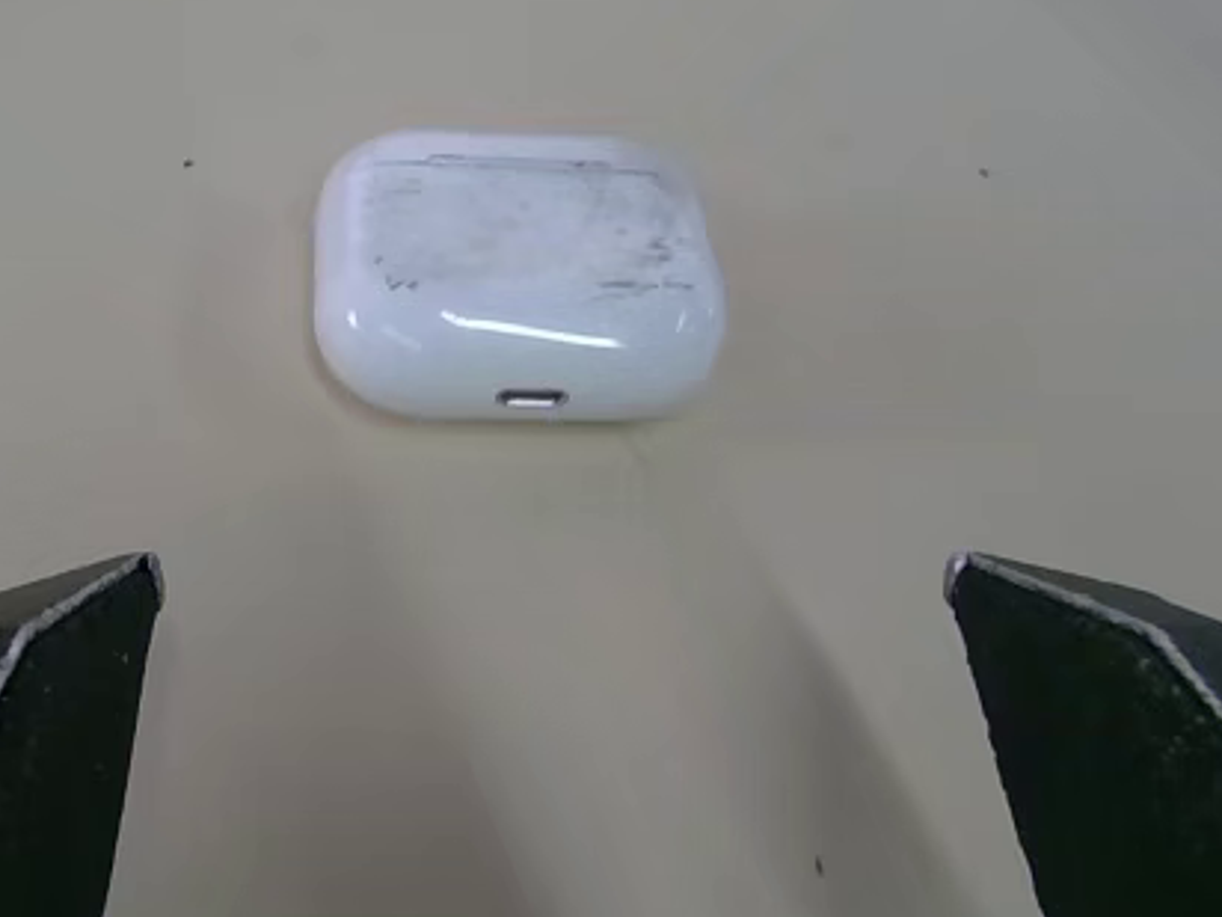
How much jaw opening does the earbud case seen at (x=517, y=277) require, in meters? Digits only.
0.051

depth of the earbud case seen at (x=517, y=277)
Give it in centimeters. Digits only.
14.1

